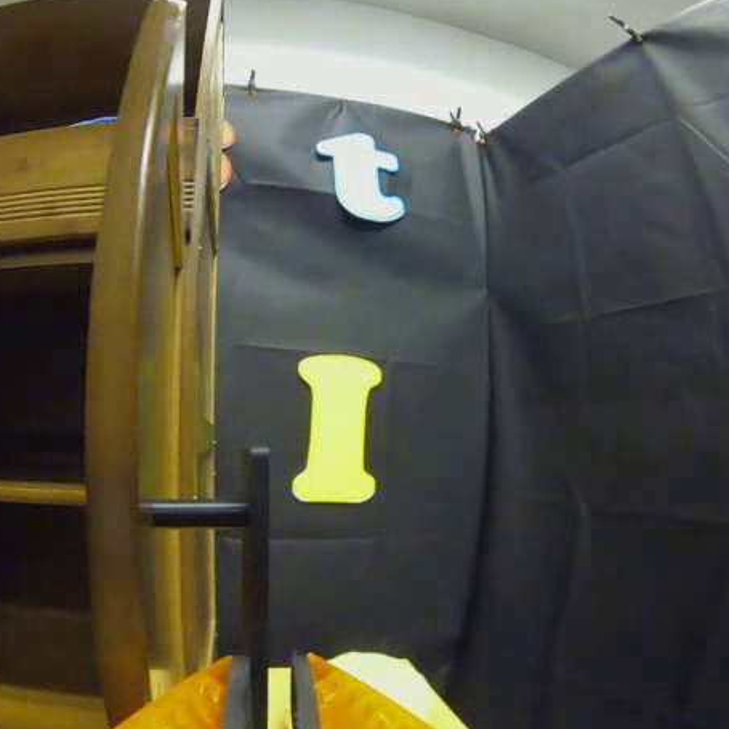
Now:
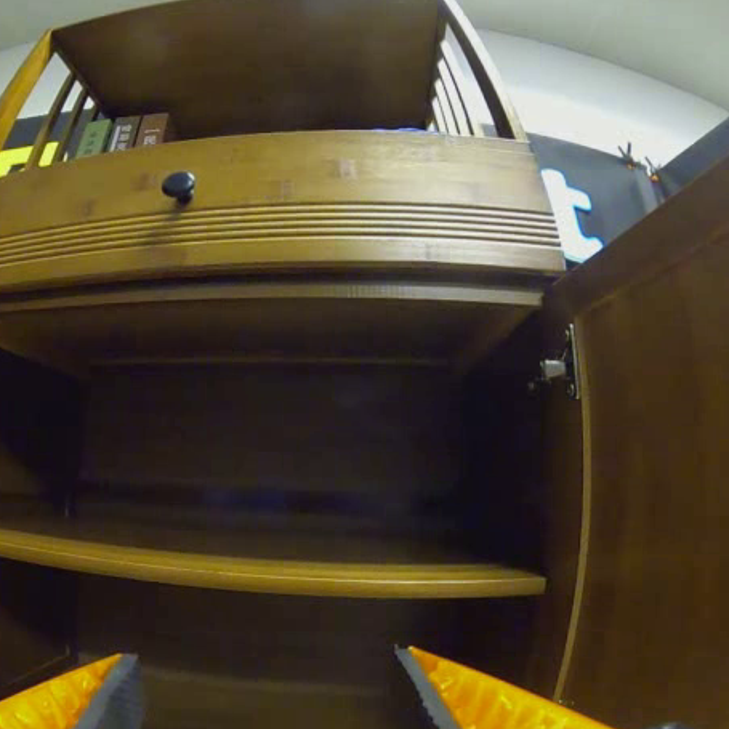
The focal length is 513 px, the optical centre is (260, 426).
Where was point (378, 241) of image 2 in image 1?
[42, 220]
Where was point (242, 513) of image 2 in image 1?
[19, 457]
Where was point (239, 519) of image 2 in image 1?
[17, 462]
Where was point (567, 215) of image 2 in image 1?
[369, 178]
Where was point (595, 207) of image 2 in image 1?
[403, 168]
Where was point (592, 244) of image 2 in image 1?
[391, 205]
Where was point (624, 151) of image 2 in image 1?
[453, 116]
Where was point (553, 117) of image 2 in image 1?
[393, 86]
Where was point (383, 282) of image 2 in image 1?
[47, 253]
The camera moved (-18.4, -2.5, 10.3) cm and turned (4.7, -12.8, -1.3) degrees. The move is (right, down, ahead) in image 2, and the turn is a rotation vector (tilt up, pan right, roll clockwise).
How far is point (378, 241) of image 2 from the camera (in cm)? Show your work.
Match in image 1: (42, 220)
Lens distortion: too large to triangulate
Depth ≈ 33.5 cm
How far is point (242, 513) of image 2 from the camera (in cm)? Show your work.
Match in image 1: (19, 457)
Lens distortion: too large to triangulate
Depth ≈ 70.8 cm
